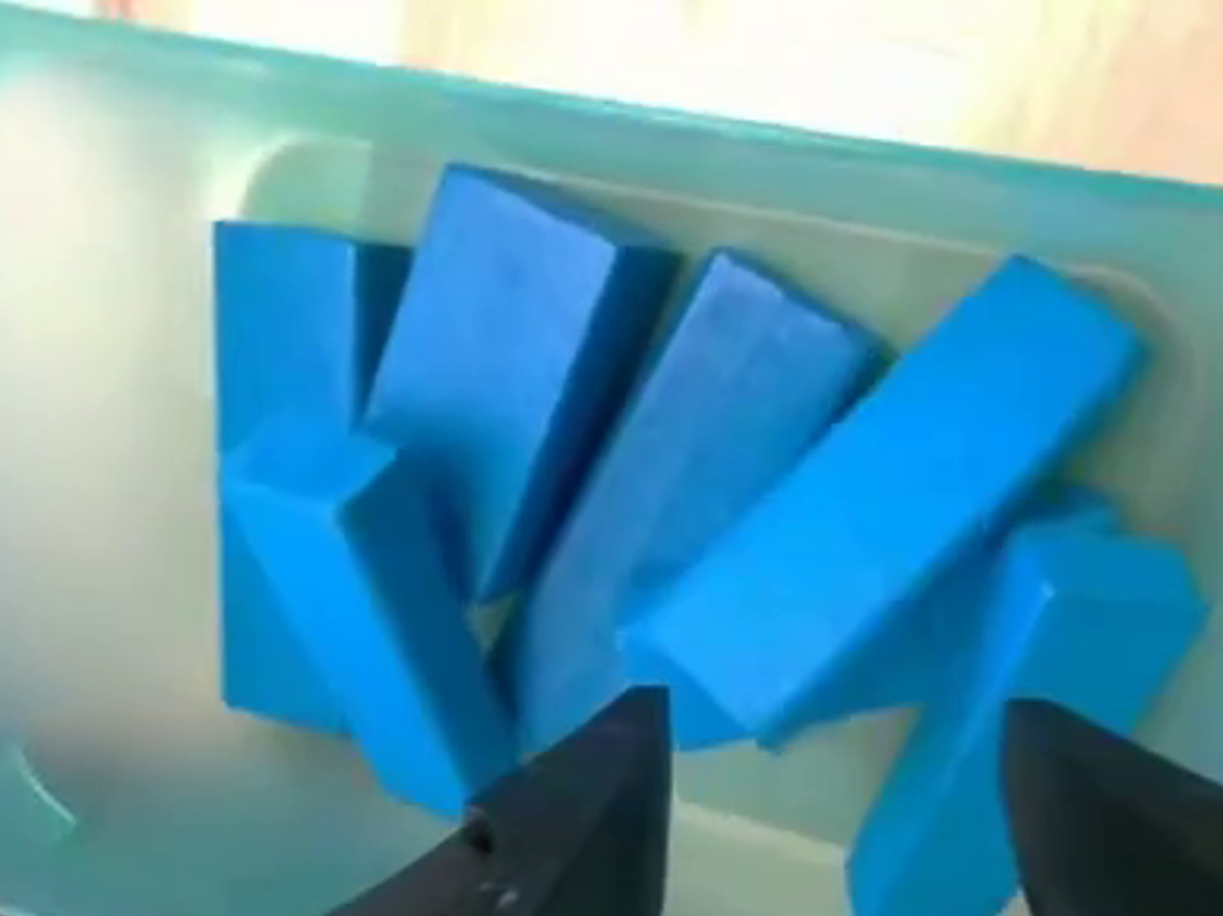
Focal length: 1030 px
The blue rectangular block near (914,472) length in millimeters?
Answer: 79 mm
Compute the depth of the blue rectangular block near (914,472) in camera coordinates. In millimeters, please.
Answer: 146 mm
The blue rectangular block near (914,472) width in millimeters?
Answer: 25 mm
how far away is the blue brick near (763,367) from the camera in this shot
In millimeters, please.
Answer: 156 mm
